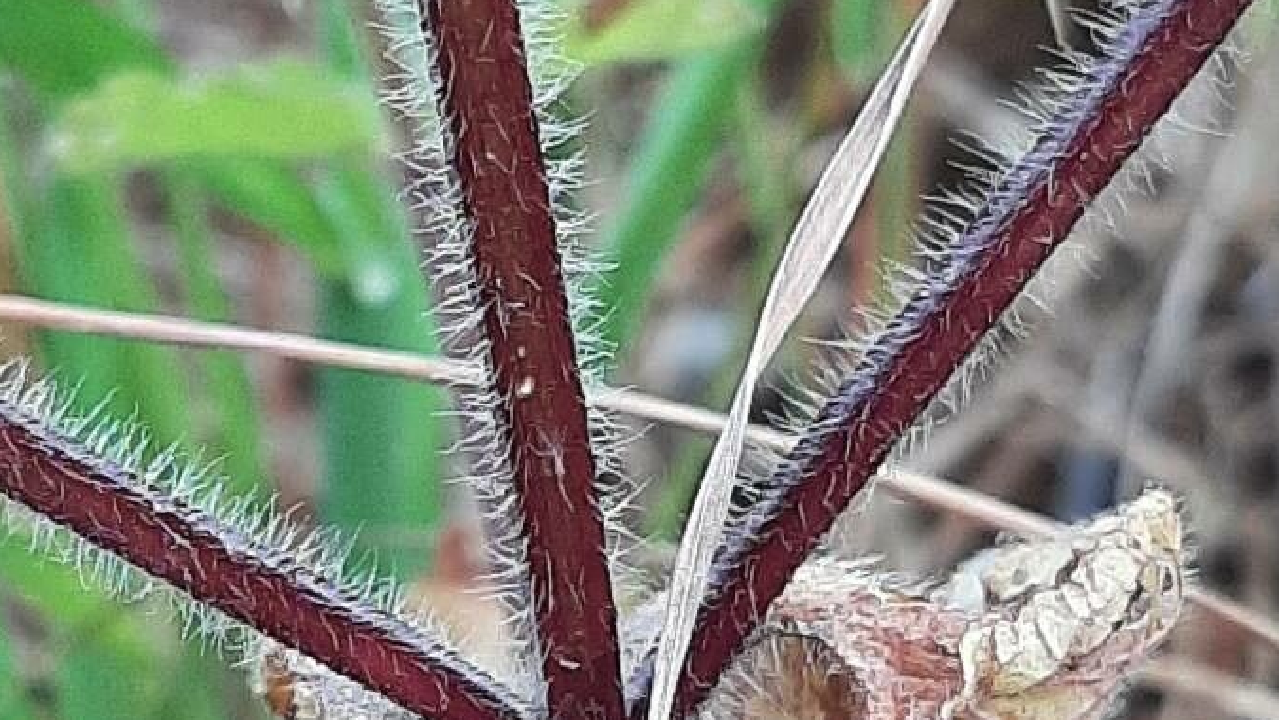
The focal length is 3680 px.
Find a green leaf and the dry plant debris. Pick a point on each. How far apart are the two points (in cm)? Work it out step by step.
Green leaf: at (216, 118), depth ≈ 24.1 cm
Dry plant debris: at (933, 686), depth ≈ 19.2 cm
Offset in the image plane ≈ 5.6 cm
Depth offset = 24.1 − 19.2 = 4.9 cm
Total distance = √(offset in the image plane² + depth offset²) = √(5.6² + 4.9²) = 7.4 cm
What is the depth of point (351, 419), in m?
0.283
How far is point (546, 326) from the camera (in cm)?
18.5
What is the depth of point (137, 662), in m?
0.288
